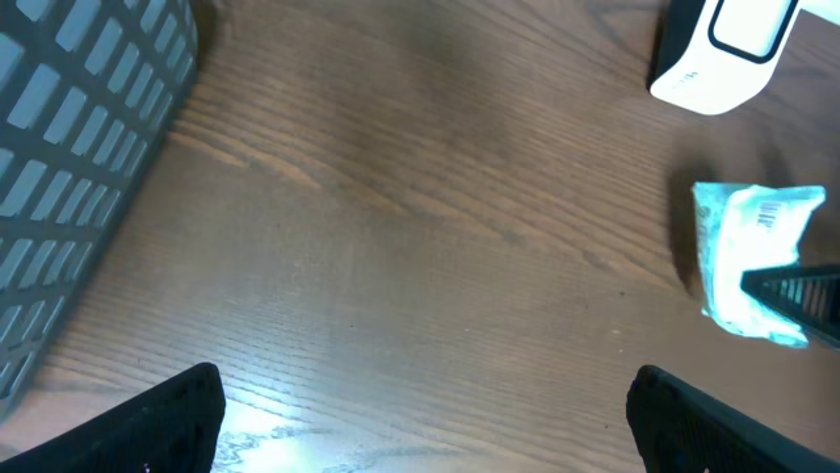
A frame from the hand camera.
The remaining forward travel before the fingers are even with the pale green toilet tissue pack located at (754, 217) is 25 cm.
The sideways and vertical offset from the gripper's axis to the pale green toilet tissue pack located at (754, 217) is 27 cm right and 7 cm down.
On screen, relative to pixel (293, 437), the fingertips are higher.
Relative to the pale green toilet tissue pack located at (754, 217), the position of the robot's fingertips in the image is lower.
